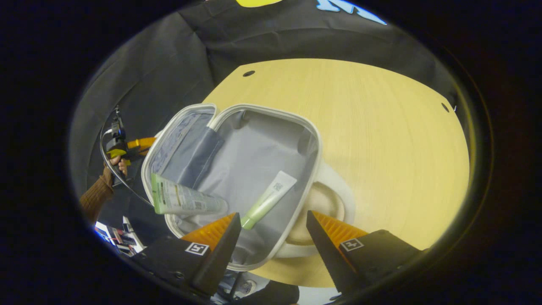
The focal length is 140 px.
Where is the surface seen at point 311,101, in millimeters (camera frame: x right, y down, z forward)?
(105, -175, 294)

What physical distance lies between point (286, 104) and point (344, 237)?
0.327m

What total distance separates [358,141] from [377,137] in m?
0.050

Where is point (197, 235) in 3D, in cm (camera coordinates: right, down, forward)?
(-5.6, 6.3, 8.8)

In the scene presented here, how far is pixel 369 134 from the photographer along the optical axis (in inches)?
8.88

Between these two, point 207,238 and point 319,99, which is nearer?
point 207,238

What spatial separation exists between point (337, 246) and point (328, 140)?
0.225m

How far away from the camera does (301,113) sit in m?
0.288

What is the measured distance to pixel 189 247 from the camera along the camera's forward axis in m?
0.063

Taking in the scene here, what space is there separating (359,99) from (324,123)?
0.472 feet

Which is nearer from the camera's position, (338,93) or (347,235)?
(347,235)

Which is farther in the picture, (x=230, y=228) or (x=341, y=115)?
(x=341, y=115)

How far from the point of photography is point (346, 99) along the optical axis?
0.270 metres

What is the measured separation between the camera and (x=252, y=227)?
8.74 inches

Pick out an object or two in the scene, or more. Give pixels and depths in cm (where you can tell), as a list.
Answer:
- desk (381,127): 22.1 cm
- slim tube (269,199)
- fatter tube (186,199)

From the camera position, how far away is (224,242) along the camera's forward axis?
0.086 m

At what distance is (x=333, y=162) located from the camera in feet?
0.751

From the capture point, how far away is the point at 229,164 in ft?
0.865
